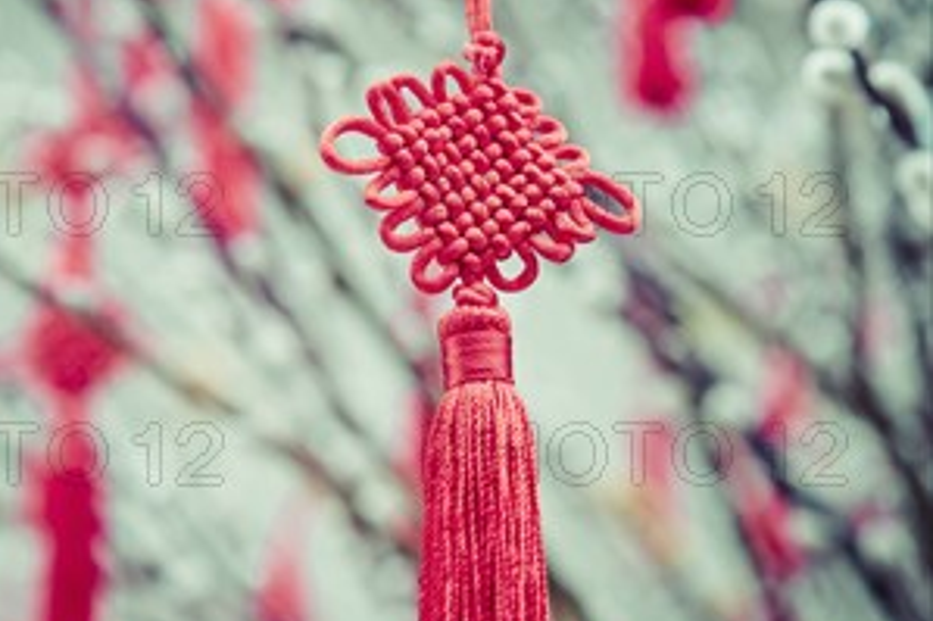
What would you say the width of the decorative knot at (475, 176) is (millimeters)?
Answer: About 59 millimeters.
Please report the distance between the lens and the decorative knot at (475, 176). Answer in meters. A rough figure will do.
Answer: 0.51 meters, roughly.
